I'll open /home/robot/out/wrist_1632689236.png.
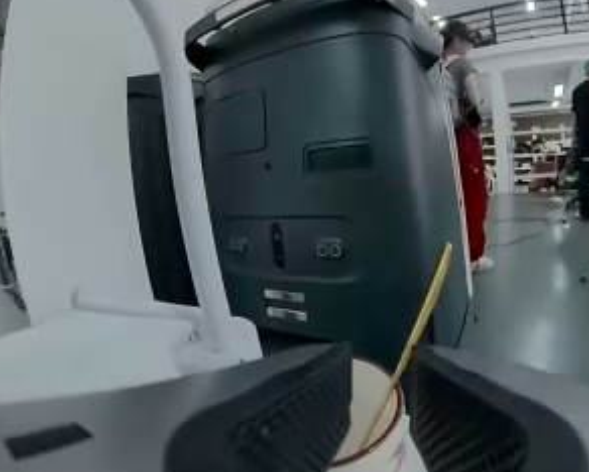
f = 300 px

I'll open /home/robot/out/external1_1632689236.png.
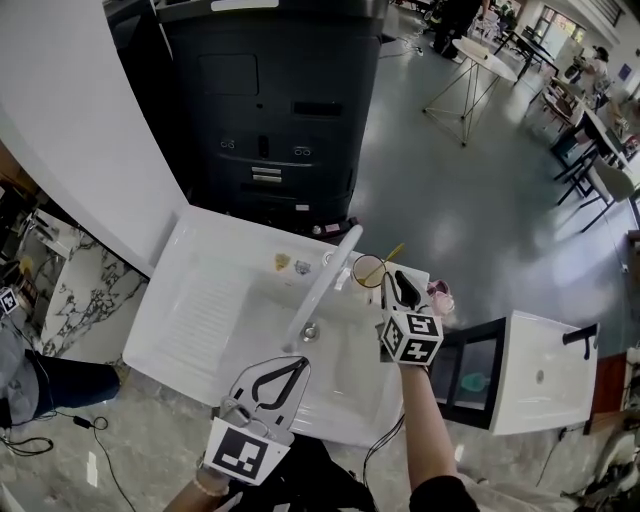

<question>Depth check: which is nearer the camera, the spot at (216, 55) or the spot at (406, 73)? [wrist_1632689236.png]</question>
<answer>The spot at (406, 73)</answer>
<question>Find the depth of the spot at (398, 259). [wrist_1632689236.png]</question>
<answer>~19.8 inches</answer>
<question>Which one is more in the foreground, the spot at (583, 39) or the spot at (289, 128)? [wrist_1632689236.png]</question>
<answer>The spot at (289, 128)</answer>
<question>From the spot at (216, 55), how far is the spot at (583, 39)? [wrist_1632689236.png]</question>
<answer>~207.5 inches</answer>
